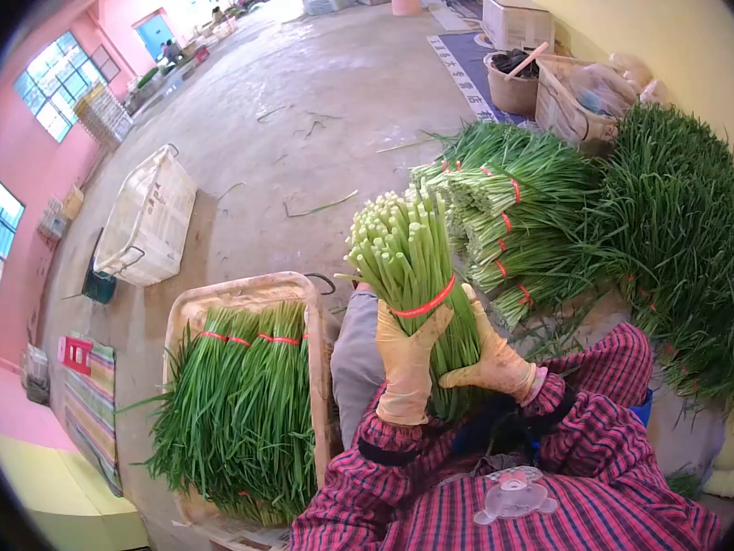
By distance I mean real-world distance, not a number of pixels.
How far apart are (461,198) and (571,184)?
1.120 feet

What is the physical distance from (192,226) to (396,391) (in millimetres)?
1472

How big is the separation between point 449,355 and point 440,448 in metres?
0.18

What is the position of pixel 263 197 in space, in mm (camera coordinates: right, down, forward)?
(-475, -352, 1196)

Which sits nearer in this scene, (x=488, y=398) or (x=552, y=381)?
(x=552, y=381)

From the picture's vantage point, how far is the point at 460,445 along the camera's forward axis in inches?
14.62

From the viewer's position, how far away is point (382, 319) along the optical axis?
33.7 centimetres

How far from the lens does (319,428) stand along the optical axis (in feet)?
1.46

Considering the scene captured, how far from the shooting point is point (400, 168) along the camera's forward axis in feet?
3.57

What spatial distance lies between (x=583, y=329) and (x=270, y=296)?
2.970 feet

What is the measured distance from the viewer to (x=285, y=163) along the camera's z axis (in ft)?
4.11

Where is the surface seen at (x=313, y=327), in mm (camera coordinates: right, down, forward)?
(-102, 99, 524)

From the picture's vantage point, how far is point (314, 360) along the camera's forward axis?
0.50 metres

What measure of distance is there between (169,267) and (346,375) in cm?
120.6

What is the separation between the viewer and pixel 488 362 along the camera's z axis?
1.073 feet

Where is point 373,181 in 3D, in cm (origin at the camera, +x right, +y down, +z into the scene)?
(2.4, -37.3, 108.5)

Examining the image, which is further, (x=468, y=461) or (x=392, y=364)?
(x=468, y=461)

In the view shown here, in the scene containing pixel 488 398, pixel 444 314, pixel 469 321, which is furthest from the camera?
pixel 488 398

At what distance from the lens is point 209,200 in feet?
4.40

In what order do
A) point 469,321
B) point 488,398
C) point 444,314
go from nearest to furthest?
point 444,314, point 469,321, point 488,398

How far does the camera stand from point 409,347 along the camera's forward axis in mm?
295

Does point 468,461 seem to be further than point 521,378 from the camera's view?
Yes

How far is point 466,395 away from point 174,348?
0.73 metres
